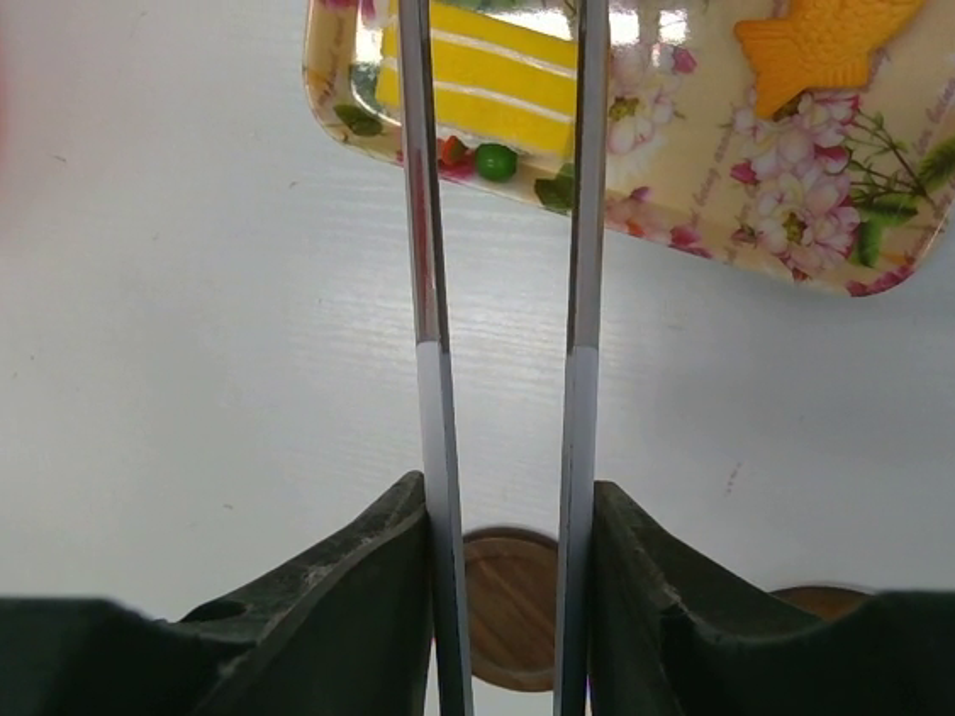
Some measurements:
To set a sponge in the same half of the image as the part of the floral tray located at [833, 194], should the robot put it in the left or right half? right
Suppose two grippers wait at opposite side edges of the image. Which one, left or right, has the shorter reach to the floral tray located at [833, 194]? right
